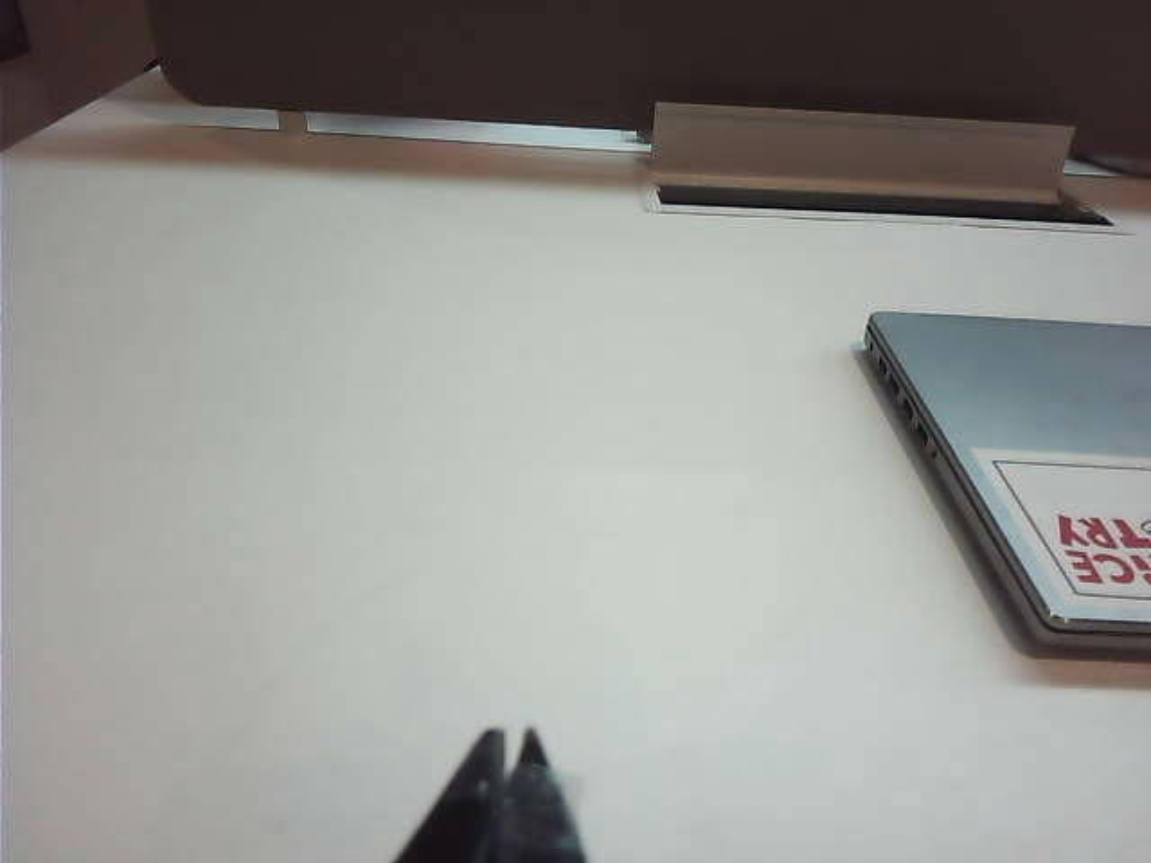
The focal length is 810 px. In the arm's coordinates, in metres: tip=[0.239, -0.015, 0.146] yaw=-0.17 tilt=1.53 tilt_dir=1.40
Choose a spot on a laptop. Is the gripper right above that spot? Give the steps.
Laptop: pixel (1035, 450)
Going straight down, the gripper lands: below the picture
Offset right in the picture ≈ 0.203 m
Offset up in the picture ≈ 0.243 m
Picture right, in the arm's axes = (cos(yaw), sin(yaw)) = (cos(-0.17), sin(-0.17)) = (0.986, -0.169)
Picture up, in the arm's axes = (-sin(yaw), cos(yaw)) = (0.169, 0.986)
Move = offset right × picture right + offset up × picture up = 0.203 × (0.986, -0.169) + 0.243 × (0.169, 0.986) = (0.241, 0.205) m
Goal = tip + move = (0.239, -0.015) + (0.241, 0.205) = (0.480, 0.190) m
Distance to move = √(0.241² + 0.205²) = 0.316 m
Lined up (within 0.02 m)? 0.316 ≥ 0.02, so no
